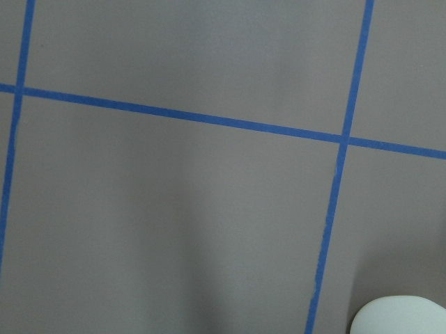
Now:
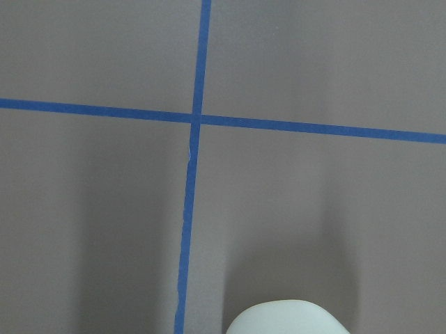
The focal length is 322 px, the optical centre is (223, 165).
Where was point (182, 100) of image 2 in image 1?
[334, 123]
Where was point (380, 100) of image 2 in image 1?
out of view
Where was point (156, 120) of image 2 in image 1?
[309, 138]
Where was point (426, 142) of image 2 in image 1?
out of view
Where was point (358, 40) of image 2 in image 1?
out of view
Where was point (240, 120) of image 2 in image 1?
[382, 144]
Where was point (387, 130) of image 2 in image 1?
out of view
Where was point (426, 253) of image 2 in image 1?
out of view
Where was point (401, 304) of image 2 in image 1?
out of view
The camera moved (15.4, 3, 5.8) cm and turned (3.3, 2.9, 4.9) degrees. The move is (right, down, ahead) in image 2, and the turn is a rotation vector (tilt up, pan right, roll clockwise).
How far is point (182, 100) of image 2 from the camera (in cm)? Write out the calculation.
In image 1: (334, 123)
Lens distortion: small
Corrected for the turn = (334, 123) rotated by (-3.3, -2.9, -4.9) degrees = (312, 134)
Shift in x = 312 - 182 = 130 px
Pixels from centre = 312 - 223 = 89 px
Depth = (focal length * move right - pixels from centre * move ahead) / shift = (322 * 15.4 - 89 * 5.8) / 130 = (4958.8 - 516.2) / 130 = 4442.6 / 130 = 34.2 cm
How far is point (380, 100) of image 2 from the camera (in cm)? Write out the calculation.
In image 1: out of view, so can't triangulate
Estimated depth ≈ 34.8 cm
